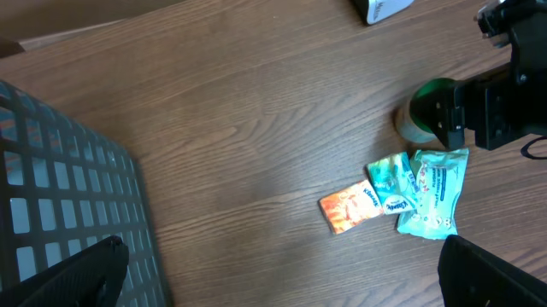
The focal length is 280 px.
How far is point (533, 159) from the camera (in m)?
0.391
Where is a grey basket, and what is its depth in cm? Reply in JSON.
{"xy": [73, 201], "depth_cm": 25.2}
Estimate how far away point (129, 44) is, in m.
0.488
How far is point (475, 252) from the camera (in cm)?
7.4
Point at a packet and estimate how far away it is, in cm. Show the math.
Position in the image: (439, 166)
Opposite edges: (426, 238), (438, 152)
Span in the image = sqrt((438 - 426)^2 + (238 - 152)^2) = 87 px
Physical span: about 11.9 cm
Depth = focal length * physical span / span in the image = 280 * 11.9 / 87 = 38.3 cm
